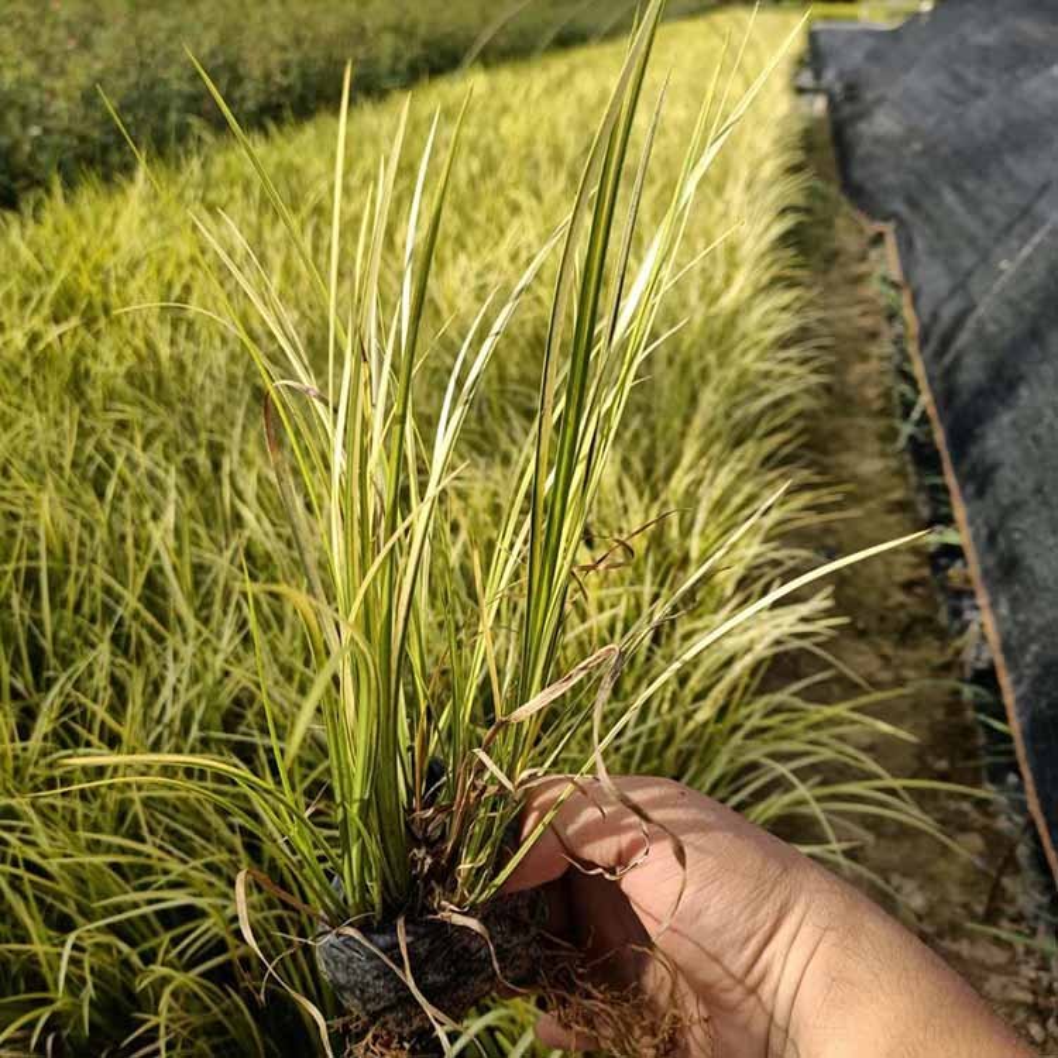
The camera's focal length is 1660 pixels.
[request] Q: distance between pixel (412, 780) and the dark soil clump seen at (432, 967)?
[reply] 7.1 centimeters
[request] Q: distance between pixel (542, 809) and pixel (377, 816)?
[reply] 6.8 centimeters
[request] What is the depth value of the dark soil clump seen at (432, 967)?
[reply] 58.0 centimeters
